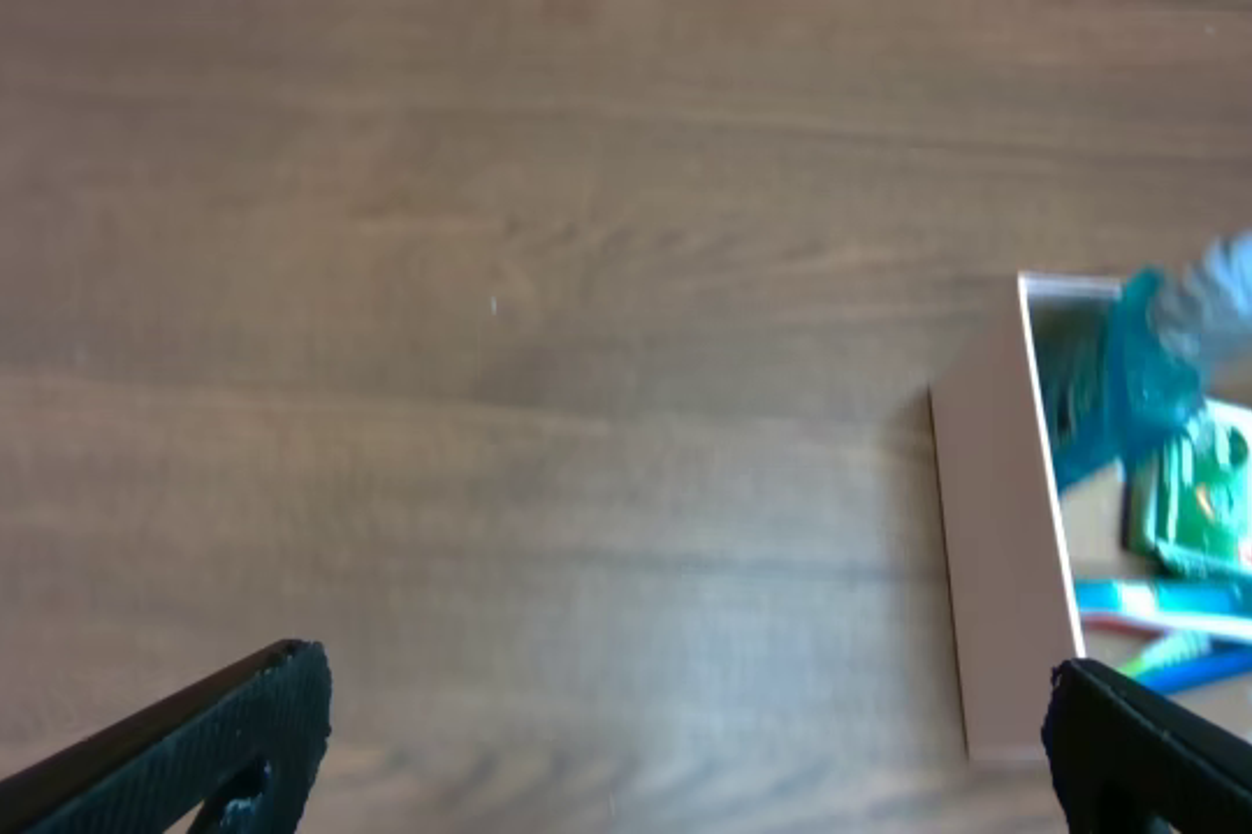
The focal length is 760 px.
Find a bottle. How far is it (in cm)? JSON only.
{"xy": [1127, 357], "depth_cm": 26.7}
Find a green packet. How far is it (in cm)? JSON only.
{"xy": [1195, 510], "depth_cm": 35.6}
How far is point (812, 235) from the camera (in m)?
0.446
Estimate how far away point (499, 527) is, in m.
0.358
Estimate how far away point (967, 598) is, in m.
0.341
